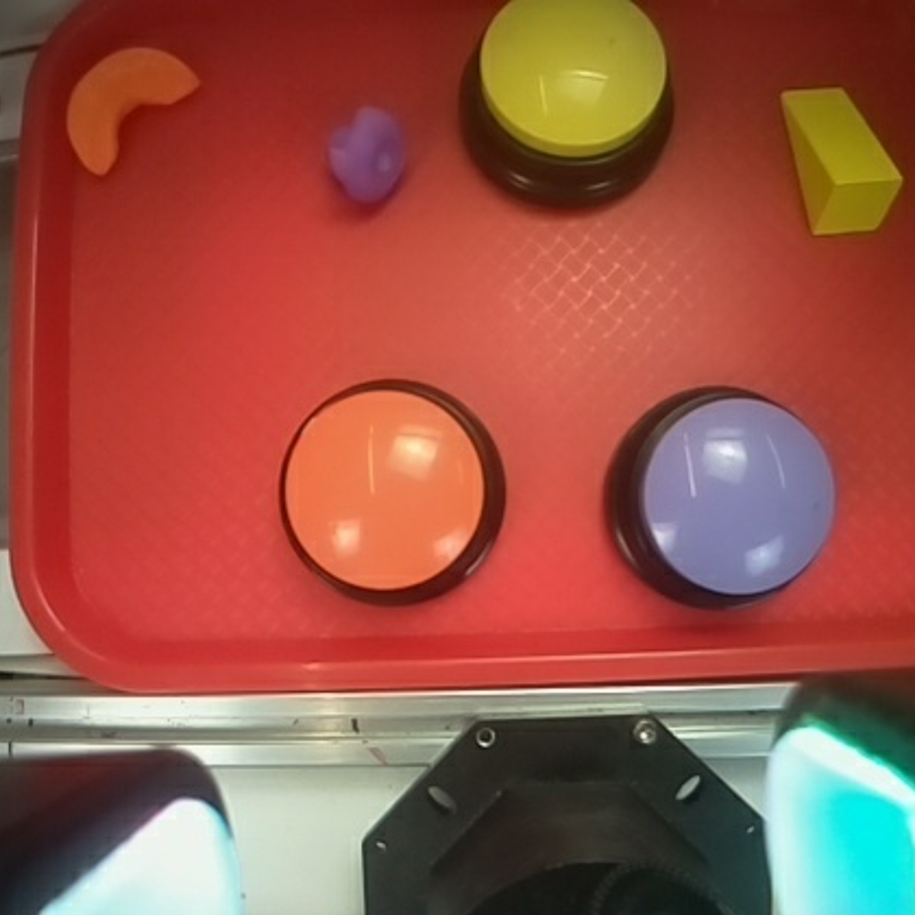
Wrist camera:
Find the distance between the orange crescent at [127, 103] and the camera.
Answer:
That's 281 millimeters.
How wide is the orange button at [388, 486], for grasping purposes?
Answer:
I'd estimate 78 millimeters.
Confirm or deny: the yellow wedge at [844, 160] is wider than 74 millimeters. True or false?
Answer:
false
Could you work out the distance between the purple button at [726, 495] and the orange button at [388, 486]?
Answer:
Best guess: 118 millimeters.
what depth is the red tray at [192, 434] at
Answer:
281 millimeters or so.
